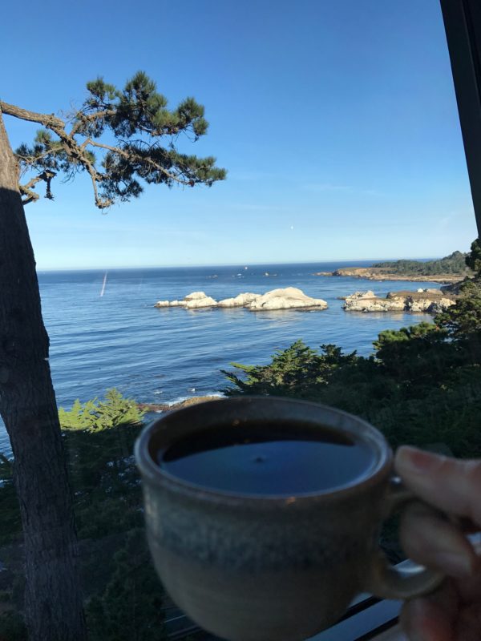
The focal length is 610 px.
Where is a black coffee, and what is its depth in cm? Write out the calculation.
Pixel: (267, 460)
Opposite edges: (158, 458), (373, 460)
Apparent size = √((373 - 158)² + (460 - 458)²) = 215 px
True size ≈ 8.8 cm
Depth = focal length × true size / apparent size = 610 × 8.8 / 215 = 25.0 cm
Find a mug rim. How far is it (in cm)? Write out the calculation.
Pixel: (266, 499)
Opposite edges: (136, 458), (391, 456)
Apparent size = √((391 - 136)² + (458 - 456)²) = 255 px
True size ≈ 9.7 cm
Depth = focal length × true size / apparent size = 610 × 9.7 / 255 = 23.2 cm
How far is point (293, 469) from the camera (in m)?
0.247
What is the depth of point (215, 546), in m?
0.220
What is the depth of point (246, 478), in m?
0.242
